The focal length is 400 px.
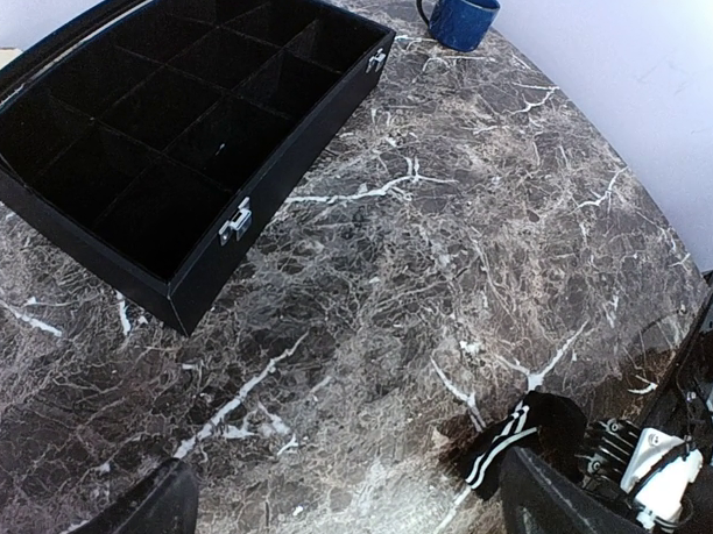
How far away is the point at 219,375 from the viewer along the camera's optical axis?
255 millimetres

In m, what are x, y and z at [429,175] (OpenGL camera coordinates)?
(0.073, 0.091, -0.387)

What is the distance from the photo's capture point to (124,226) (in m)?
0.238

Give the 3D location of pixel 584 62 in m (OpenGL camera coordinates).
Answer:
(0.409, 0.363, -0.569)

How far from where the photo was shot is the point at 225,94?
297mm

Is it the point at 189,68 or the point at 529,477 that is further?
the point at 189,68

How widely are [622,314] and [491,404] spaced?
212 millimetres

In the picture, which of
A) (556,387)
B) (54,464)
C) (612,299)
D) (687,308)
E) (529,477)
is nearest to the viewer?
(529,477)

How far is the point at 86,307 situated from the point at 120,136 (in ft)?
0.433

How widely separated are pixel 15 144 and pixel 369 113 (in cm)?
35.1

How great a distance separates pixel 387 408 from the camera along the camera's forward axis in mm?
274

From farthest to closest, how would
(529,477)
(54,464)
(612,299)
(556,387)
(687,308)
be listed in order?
1. (687,308)
2. (612,299)
3. (556,387)
4. (54,464)
5. (529,477)

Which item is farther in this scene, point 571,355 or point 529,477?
point 571,355

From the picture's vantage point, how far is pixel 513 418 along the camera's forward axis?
0.286m

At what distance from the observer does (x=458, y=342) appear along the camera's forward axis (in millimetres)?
311

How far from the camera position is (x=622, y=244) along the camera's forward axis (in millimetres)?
427

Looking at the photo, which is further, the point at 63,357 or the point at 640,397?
the point at 640,397

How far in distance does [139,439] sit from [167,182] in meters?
0.179

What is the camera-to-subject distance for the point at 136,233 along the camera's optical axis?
24.4 centimetres

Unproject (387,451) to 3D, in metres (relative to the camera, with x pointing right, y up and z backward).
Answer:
(0.022, -0.129, -0.259)

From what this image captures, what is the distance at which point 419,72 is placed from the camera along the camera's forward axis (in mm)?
472

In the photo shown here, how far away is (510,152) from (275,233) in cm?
29.9

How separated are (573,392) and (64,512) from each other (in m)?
0.417
